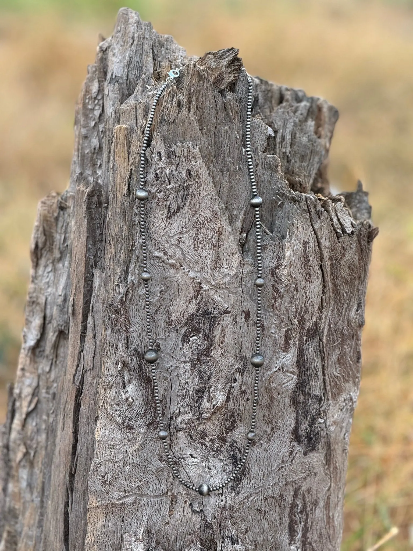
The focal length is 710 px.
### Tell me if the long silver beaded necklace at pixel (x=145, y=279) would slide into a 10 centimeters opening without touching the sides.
yes

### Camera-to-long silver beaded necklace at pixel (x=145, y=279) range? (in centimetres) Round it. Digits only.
44

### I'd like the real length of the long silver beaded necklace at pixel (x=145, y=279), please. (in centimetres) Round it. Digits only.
27

